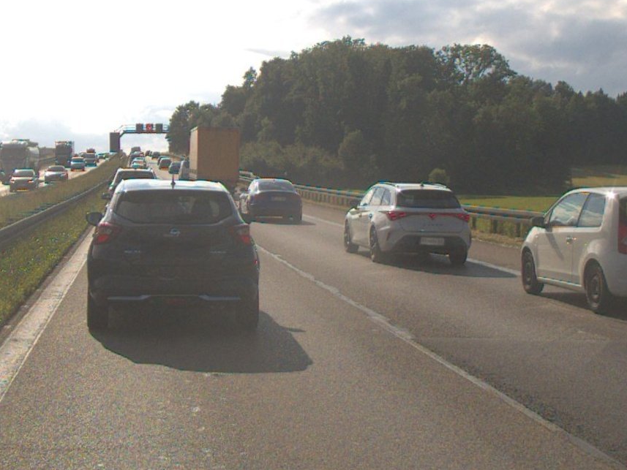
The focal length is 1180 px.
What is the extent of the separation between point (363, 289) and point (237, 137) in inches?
2133

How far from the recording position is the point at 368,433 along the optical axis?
736 centimetres

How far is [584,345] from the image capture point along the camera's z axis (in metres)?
11.7

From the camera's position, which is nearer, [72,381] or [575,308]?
[72,381]

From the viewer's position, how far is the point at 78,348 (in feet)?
34.6

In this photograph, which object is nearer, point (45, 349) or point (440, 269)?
point (45, 349)

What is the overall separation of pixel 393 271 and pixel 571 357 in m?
9.13

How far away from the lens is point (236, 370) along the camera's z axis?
9.54 m

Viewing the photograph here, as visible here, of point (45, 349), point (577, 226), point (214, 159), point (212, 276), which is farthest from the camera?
point (214, 159)

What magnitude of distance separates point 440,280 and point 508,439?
11.3 m

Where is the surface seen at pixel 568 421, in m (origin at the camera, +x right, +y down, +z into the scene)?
(1.63, 1.14, 7.88)

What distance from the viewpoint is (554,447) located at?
7.03 m

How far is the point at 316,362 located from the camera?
10066 mm

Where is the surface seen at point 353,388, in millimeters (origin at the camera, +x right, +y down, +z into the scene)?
(284, 1075, 8849)

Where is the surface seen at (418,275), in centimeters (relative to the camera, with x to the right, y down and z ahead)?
(165, 62, 1913)

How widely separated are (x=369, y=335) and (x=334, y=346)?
916 millimetres

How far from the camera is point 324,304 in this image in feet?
47.7

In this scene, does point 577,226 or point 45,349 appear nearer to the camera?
point 45,349

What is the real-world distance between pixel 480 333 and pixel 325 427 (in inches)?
197

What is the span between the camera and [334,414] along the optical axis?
7.85 m

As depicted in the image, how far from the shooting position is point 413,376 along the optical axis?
9.38 m

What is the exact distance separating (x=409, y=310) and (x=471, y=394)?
18.0ft

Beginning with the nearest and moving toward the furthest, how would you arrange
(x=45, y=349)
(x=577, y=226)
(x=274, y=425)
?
1. (x=274, y=425)
2. (x=45, y=349)
3. (x=577, y=226)
